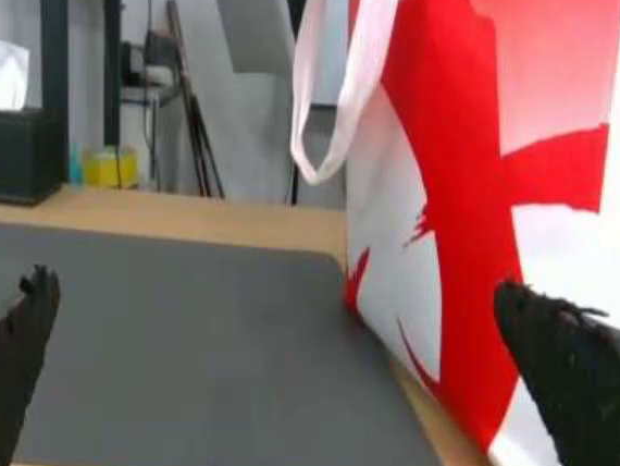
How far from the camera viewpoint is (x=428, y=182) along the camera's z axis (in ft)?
1.082

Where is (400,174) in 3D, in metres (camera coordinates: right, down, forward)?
(0.056, -0.027, 0.349)

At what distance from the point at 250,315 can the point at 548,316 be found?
15.29 inches

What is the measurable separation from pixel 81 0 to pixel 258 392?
3.439ft

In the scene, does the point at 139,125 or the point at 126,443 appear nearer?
the point at 126,443

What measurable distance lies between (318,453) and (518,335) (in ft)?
0.729

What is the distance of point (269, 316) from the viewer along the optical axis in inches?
19.26

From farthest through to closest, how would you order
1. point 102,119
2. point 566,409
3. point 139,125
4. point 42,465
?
point 139,125, point 102,119, point 42,465, point 566,409

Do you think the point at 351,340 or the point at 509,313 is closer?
the point at 509,313

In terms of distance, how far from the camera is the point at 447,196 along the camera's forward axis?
0.321 meters

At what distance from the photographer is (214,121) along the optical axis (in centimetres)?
298.5

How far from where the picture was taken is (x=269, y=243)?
2.270ft

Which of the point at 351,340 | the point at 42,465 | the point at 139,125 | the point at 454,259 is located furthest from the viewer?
the point at 139,125

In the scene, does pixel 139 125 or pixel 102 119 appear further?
pixel 139 125

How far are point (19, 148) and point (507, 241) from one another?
2.078 ft

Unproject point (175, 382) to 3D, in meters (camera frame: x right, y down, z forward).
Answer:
(-0.097, 0.081, 0.365)

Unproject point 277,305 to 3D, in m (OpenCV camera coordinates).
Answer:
(-0.033, 0.054, 0.513)

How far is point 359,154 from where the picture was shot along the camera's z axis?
39.7 cm

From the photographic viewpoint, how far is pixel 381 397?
0.391m

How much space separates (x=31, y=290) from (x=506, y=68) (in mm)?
256

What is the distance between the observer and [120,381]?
356mm

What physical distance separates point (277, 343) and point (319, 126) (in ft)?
8.366

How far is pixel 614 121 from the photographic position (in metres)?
0.277
